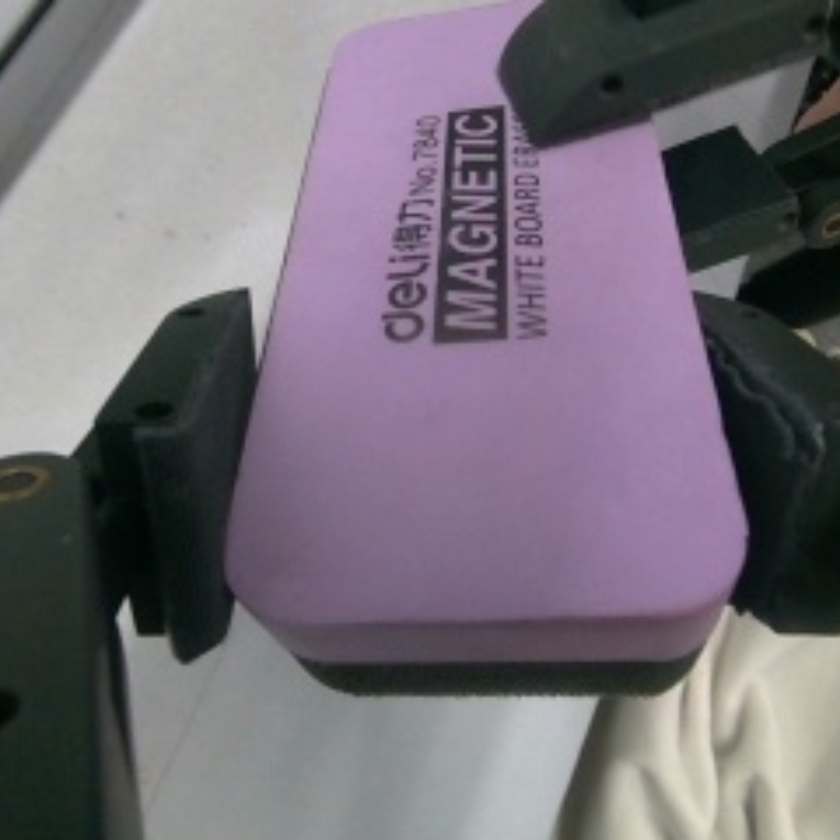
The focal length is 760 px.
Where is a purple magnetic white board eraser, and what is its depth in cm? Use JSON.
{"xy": [488, 509], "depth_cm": 7.6}
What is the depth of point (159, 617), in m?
0.084
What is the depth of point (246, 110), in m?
0.189
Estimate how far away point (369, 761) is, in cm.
18.8
